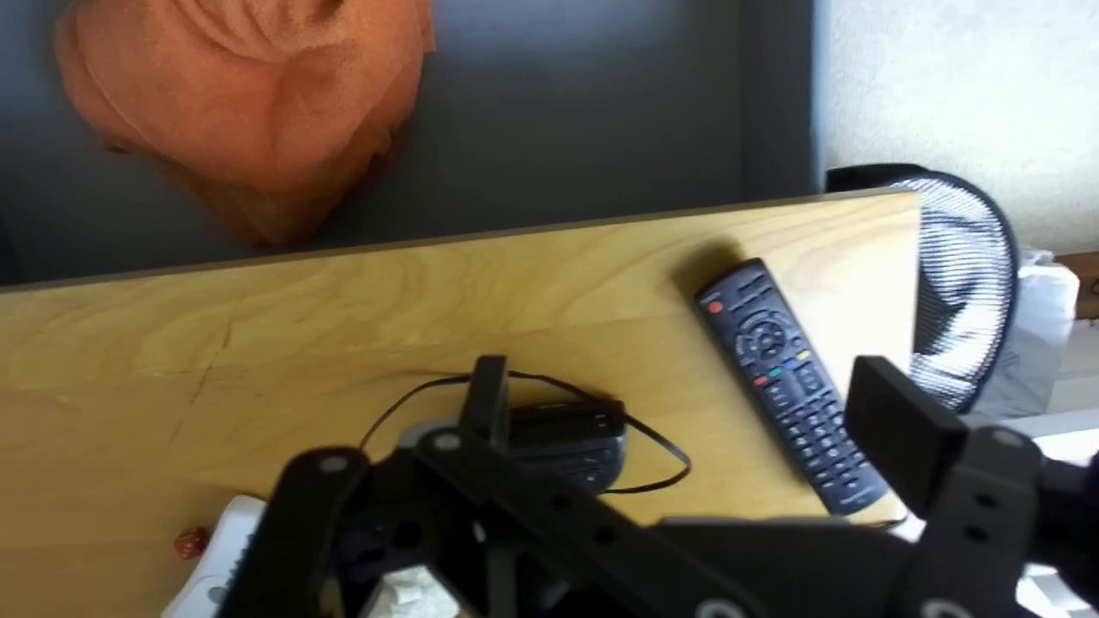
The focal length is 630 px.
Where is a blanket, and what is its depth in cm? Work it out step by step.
Pixel: (258, 104)
Opposite edges: (88, 122), (403, 122)
Apparent size = 403 − 88 = 315 px
Actual size ≈ 25.7 cm
Depth = focal length × actual size ÷ apparent size = 630 × 25.7 ÷ 315 = 51.4 cm
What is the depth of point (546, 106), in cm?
60.3
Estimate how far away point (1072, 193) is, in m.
1.311
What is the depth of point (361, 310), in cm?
42.1
